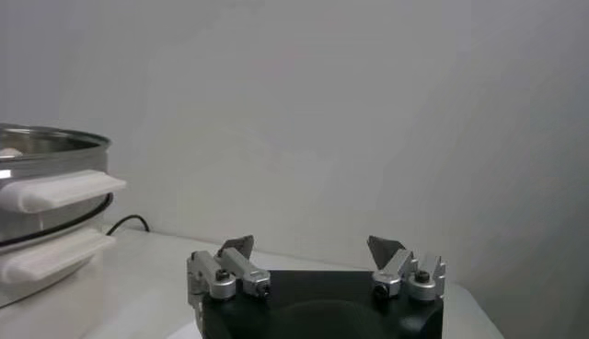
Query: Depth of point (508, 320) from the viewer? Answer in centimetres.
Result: About 55.2 cm.
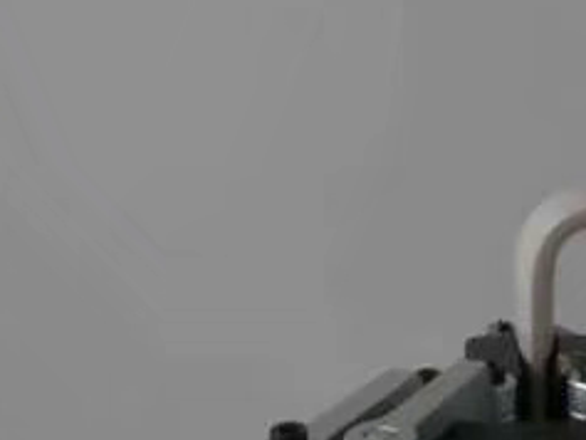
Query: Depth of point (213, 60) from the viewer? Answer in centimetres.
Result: About 62.2 cm.
